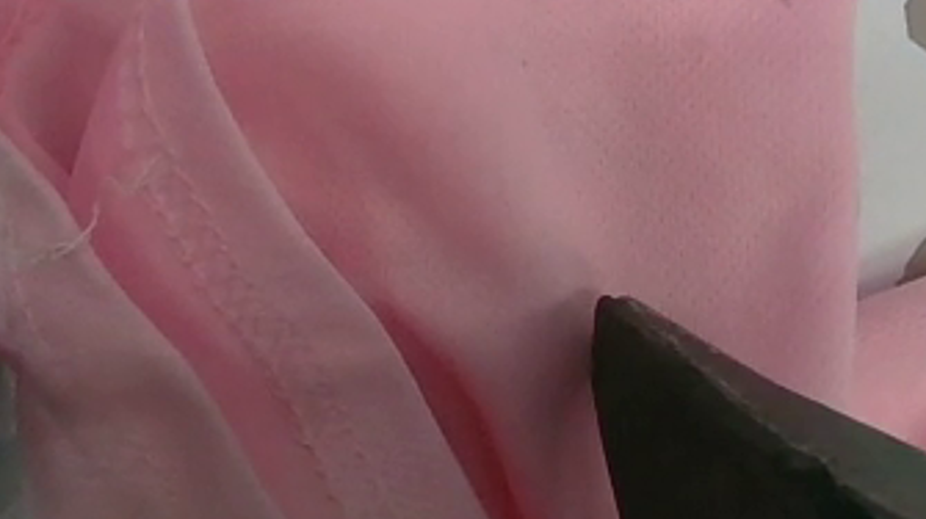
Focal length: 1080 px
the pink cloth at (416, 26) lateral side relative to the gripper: Right
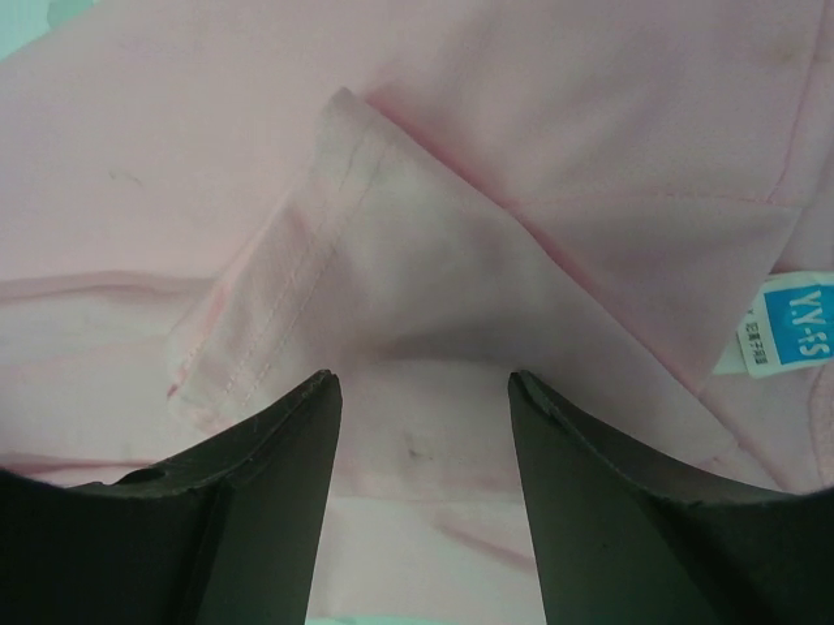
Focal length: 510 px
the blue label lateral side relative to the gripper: Right
